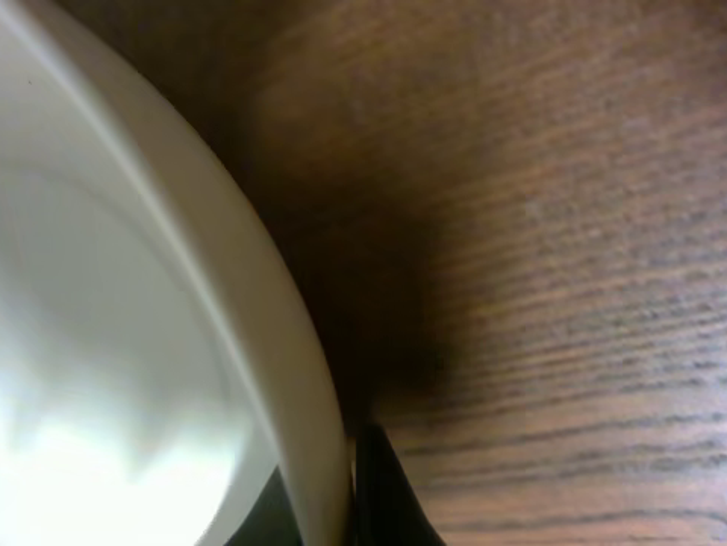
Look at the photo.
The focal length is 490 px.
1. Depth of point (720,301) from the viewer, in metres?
approx. 0.081 metres
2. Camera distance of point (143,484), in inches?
approx. 4.6 inches
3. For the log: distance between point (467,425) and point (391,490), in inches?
approx. 1.3 inches
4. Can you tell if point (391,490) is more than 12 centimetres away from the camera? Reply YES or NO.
NO
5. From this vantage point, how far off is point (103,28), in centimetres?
approx. 9.6 centimetres
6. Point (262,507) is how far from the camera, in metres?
approx. 0.065 metres
